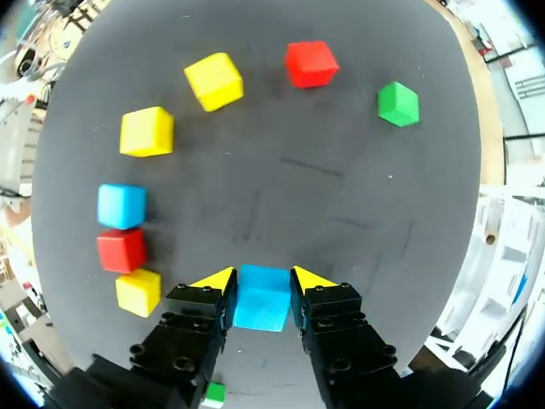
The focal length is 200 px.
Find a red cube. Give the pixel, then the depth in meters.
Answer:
[122, 249], 0.115 meters

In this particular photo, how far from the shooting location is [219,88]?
11.5 centimetres

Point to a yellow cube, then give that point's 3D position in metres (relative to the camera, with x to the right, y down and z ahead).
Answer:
[138,292], at (-0.105, 0.071, 0.119)

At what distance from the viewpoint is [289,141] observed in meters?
0.151

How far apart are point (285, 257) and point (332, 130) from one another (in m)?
0.113

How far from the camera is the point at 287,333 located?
16.9 cm

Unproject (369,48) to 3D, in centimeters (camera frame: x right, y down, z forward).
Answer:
(10.7, -17.0, 14.7)

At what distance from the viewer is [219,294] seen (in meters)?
0.072

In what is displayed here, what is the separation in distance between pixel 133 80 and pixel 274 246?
20.7 centimetres

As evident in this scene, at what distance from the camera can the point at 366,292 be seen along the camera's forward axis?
174 millimetres

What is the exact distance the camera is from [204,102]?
0.125m

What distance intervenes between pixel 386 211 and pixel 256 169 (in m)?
0.127

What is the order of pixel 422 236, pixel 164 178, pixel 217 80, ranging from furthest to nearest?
pixel 422 236, pixel 164 178, pixel 217 80

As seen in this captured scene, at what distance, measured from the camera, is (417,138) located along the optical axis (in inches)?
6.43

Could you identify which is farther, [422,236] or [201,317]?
[422,236]

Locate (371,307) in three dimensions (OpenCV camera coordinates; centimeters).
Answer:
(10.9, 11.4, 17.8)

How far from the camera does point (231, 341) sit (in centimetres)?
16.5

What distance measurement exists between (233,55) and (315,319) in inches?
7.74
